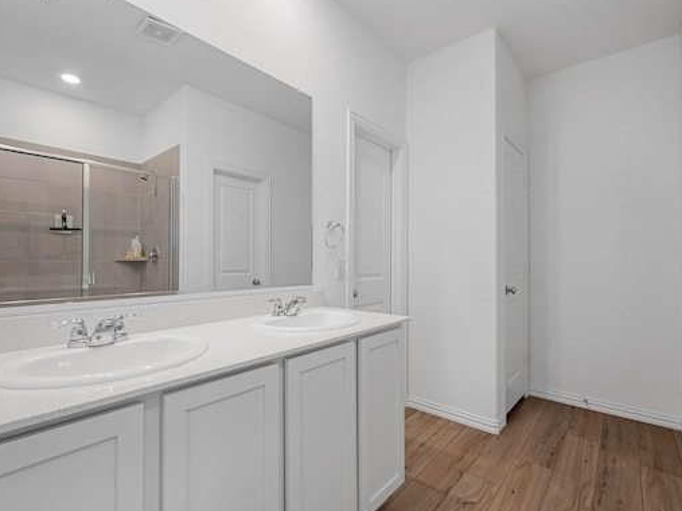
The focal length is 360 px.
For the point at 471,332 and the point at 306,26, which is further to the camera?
the point at 471,332

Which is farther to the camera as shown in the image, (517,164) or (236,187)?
(517,164)

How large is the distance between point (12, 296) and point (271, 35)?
1603 millimetres

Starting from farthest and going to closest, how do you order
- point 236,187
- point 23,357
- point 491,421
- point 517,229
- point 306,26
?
point 517,229 → point 491,421 → point 306,26 → point 236,187 → point 23,357

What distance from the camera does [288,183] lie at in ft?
6.35

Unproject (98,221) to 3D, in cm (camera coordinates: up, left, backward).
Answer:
(12, 86, -123)

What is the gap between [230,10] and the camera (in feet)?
5.35

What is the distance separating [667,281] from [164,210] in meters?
3.25

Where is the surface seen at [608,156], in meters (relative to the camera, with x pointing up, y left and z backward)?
(0.74, -2.00, -2.88)

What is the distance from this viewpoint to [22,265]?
3.46 feet

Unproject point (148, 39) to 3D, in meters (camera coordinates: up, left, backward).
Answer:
(0.84, 0.75, -1.37)

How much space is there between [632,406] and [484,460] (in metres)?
1.43

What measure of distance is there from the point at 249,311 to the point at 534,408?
8.04 feet

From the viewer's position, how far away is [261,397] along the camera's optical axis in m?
1.05

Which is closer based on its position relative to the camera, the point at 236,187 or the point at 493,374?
the point at 236,187

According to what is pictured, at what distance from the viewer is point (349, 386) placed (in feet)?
4.54

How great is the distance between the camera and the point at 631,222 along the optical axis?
2.79m

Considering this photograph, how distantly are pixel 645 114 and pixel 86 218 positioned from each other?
3537 mm

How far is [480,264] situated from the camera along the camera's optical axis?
2.55 meters

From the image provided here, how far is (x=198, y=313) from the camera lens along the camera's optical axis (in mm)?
1479

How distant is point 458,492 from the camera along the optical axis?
1825 millimetres

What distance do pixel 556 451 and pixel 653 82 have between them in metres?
2.62

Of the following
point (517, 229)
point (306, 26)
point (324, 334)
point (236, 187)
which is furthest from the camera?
point (517, 229)
